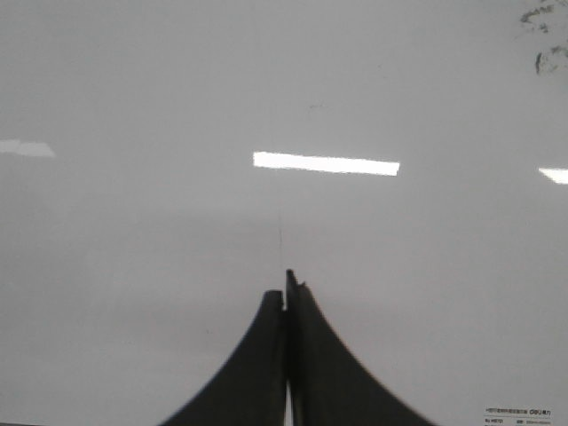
Question: Find the distance between the point at (134, 106) and the small printed label at (516, 414). Tell me briefly.
Answer: approx 358 mm

Question: Straight-line distance, the point at (411, 359) to the point at (46, 267)? Tell me briefly.
Answer: Looks like 274 mm.

Question: Depth of the small printed label at (516, 414) from the viewer? Tell me briefly.
Answer: About 324 mm from the camera.

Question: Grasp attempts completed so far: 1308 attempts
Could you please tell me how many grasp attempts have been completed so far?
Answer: 1308 attempts

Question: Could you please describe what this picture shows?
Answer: A dark, pointed gripper is seen in front of a plain, pale grey, glossy surface with bright light reflections, a few dark marks at the upper right and a small printed label at the lower right.

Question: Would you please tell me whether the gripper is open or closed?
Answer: It looks closed.

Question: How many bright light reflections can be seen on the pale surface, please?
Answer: Three.

Question: Could you estimate how far the point at (134, 106) is from the camera? Tell me briefly.
Answer: Roughly 316 mm.

